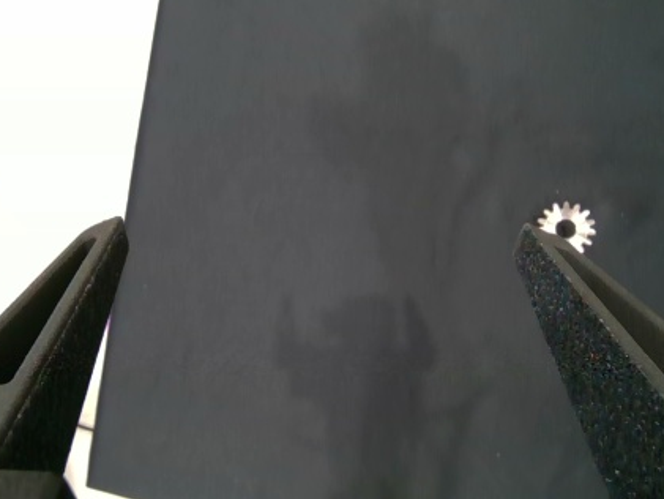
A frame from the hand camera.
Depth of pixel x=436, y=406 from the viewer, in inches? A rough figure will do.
17 inches
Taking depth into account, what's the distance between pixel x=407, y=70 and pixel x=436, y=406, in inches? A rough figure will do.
11 inches
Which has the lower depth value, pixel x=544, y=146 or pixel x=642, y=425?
Pixel x=642, y=425
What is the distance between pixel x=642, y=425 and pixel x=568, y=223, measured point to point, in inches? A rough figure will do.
14 inches
